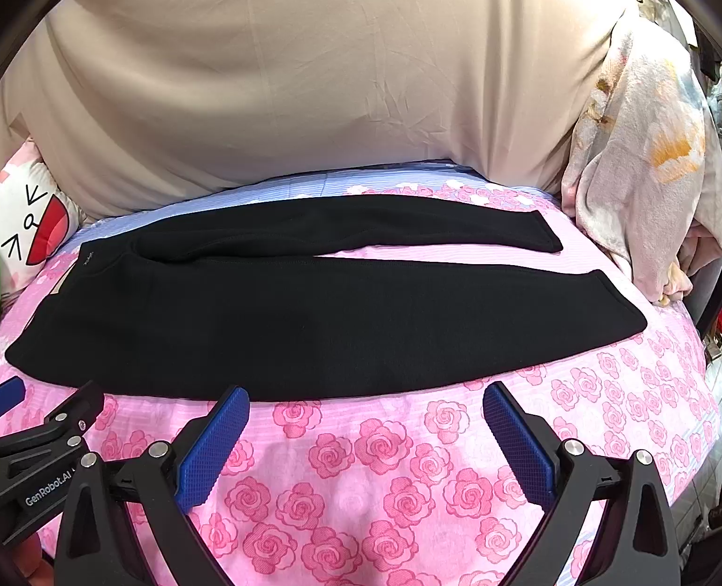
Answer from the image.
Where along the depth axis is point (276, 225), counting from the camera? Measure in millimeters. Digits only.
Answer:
353
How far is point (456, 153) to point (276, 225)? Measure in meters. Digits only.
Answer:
0.424
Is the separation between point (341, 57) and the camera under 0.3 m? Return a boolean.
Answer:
False
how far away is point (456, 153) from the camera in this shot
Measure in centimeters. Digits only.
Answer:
54.7
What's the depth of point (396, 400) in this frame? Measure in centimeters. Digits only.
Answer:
19.1
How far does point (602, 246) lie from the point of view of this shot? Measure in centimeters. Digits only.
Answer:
41.8
